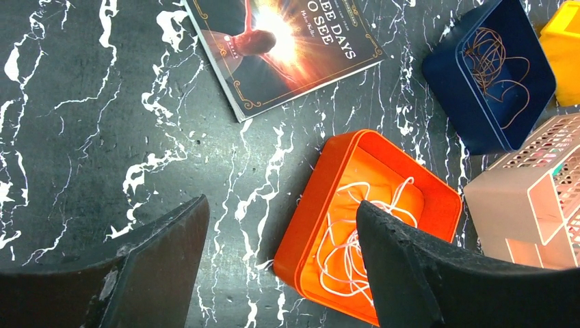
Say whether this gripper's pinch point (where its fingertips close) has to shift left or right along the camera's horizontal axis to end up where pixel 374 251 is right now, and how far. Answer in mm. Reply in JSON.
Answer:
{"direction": "right", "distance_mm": 38}

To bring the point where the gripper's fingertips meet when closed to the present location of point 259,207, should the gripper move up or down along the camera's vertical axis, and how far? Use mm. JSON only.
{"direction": "down", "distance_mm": 26}

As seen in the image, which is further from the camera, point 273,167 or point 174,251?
point 273,167

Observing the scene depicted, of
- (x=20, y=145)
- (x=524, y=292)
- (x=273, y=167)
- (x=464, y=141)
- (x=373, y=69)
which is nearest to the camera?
(x=524, y=292)

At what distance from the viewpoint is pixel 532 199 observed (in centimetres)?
43.6

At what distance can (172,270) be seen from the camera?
0.10 metres

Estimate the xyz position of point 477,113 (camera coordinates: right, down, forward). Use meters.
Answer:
(0.272, -0.076, 0.412)

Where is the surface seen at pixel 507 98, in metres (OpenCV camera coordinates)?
(0.391, -0.121, 0.513)

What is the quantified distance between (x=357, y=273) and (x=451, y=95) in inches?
11.23

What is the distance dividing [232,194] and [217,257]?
2.55 inches

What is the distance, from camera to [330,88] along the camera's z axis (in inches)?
14.22

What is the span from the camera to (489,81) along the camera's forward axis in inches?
19.03

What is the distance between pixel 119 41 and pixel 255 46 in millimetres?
128

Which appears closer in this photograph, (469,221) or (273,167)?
(273,167)

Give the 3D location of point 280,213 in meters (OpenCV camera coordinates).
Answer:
(-0.004, 0.052, 0.328)

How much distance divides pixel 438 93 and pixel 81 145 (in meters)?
0.45

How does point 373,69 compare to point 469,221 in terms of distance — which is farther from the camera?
point 469,221

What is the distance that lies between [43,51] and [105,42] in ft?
0.15

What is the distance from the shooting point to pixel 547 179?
0.41m

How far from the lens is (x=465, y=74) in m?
0.39

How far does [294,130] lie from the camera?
33.8cm

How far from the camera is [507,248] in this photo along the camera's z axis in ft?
1.44

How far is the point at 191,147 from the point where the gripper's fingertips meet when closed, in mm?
170

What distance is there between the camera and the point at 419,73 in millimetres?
428

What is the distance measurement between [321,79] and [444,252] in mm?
280

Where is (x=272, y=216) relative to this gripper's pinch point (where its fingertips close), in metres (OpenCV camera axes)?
(-0.011, 0.036, 0.174)

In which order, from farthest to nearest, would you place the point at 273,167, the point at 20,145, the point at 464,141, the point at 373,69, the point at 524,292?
the point at 464,141, the point at 373,69, the point at 273,167, the point at 20,145, the point at 524,292
